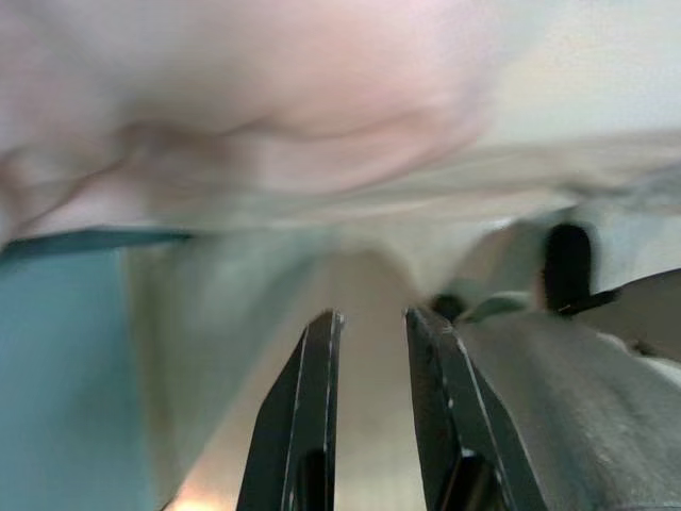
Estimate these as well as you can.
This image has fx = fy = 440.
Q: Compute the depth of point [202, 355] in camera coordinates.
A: Around 0.847 m.
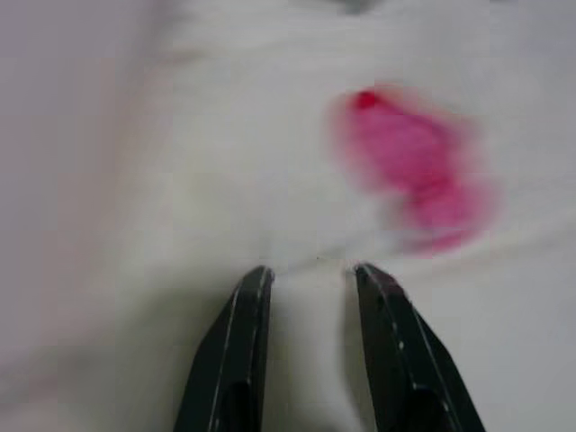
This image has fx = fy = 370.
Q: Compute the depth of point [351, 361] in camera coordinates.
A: Around 0.103 m.
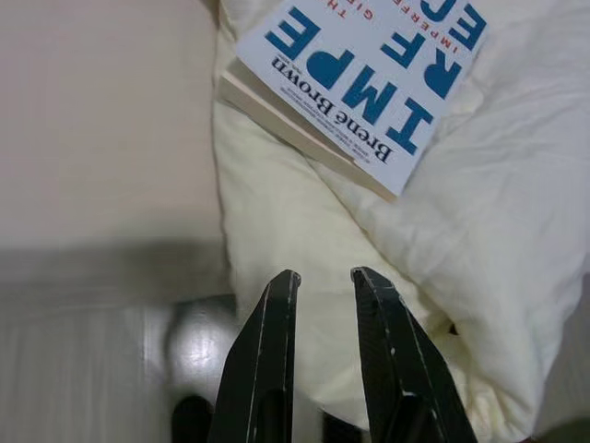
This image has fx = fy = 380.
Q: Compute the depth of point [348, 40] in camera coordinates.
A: Around 0.235 m.
